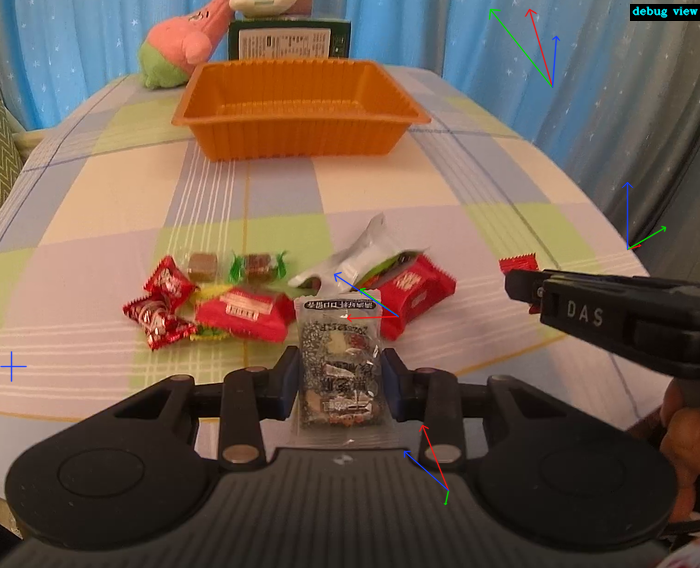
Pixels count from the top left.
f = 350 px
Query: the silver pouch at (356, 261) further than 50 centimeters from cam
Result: no
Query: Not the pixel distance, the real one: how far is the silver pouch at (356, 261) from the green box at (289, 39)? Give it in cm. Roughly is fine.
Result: Close to 45 centimeters.
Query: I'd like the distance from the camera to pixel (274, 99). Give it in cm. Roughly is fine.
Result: Roughly 45 centimeters.
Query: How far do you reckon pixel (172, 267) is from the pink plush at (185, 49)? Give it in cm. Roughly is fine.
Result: 47 centimeters
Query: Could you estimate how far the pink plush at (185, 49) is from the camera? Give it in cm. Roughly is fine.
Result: I'd say 44 centimeters.
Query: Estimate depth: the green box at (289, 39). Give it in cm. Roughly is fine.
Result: I'd say 45 centimeters.
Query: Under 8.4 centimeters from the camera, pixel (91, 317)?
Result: no
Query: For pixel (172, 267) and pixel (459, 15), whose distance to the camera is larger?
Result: Pixel (459, 15).
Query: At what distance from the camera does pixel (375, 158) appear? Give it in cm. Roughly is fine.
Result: I'd say 39 centimeters.
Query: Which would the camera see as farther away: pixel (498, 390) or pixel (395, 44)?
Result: Looks like pixel (395, 44).
